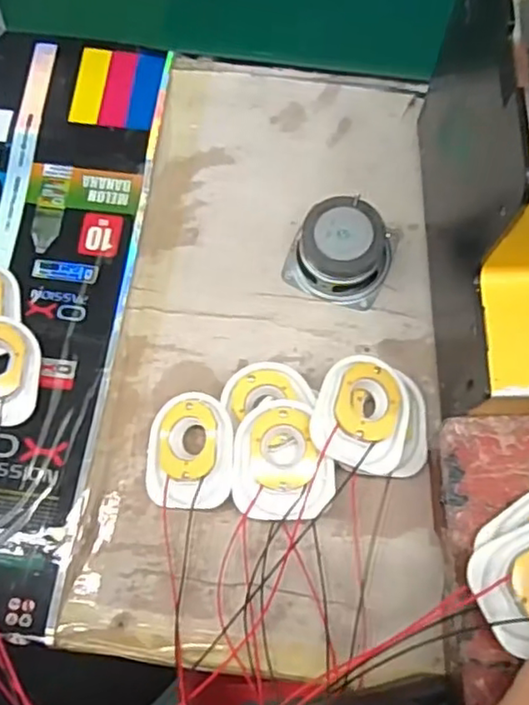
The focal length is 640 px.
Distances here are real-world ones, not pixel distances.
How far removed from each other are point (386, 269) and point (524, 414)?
0.380 feet

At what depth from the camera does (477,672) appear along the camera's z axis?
0.863ft

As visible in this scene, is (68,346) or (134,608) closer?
(134,608)

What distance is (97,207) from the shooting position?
382 millimetres

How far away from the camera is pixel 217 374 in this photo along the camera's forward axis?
352mm

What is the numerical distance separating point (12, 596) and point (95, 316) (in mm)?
152

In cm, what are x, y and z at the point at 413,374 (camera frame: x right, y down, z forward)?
(8.1, 1.2, 34.5)

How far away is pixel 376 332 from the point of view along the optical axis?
0.35m

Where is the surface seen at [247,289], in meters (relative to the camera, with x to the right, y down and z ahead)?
(-0.009, -0.036, 0.367)

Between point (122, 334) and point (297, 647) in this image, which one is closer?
point (297, 647)

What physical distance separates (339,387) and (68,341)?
6.09 inches

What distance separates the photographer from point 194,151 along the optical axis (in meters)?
0.39

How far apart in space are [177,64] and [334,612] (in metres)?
0.33

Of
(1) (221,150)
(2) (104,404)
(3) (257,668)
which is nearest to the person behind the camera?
(3) (257,668)

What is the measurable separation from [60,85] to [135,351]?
0.585 ft

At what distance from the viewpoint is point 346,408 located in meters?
0.31

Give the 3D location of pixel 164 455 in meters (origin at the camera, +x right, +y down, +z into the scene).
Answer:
(-0.051, 0.053, 0.327)

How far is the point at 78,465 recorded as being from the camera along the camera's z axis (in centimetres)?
33.4

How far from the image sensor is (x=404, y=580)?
313mm

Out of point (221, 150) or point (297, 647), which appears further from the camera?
point (221, 150)

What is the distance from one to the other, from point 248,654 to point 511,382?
0.579ft

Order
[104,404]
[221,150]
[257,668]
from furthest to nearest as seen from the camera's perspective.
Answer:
[221,150], [104,404], [257,668]

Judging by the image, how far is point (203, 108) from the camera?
0.40 m
